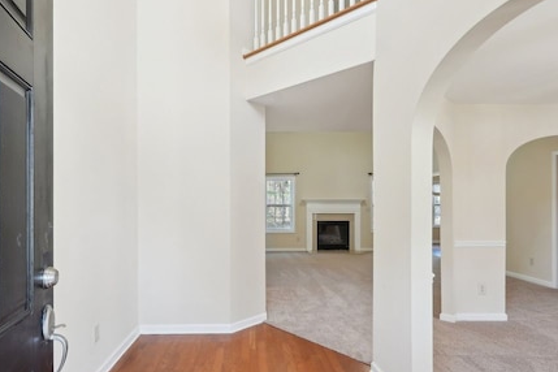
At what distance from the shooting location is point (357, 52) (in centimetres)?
268

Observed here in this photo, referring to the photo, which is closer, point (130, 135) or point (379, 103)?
point (379, 103)

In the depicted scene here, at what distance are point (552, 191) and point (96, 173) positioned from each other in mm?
6083

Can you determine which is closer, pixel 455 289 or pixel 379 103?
pixel 379 103

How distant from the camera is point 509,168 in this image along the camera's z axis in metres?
6.13

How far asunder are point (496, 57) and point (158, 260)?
126 inches

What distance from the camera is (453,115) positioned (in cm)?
397

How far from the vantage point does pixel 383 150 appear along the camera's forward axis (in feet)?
7.92

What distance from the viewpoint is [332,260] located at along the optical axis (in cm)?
771

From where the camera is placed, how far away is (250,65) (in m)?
3.47

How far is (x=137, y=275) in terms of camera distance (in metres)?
3.07

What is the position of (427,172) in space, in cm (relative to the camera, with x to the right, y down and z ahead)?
(83, -7, 208)

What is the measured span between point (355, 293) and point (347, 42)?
337 centimetres

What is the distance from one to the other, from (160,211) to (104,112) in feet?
3.54

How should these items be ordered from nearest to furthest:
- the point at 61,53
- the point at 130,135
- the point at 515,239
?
the point at 61,53 → the point at 130,135 → the point at 515,239

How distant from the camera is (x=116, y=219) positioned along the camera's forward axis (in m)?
2.60

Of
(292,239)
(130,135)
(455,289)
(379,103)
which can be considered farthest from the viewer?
(292,239)

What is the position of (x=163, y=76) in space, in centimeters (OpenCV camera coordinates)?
(-110, -102, 321)

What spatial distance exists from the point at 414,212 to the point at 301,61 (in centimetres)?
168

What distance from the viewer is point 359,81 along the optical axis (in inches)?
117

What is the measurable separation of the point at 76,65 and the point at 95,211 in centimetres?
93

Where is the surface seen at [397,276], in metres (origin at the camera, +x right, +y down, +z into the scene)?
(0.71, 0.56, 2.19)

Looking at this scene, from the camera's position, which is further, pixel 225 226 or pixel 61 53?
pixel 225 226
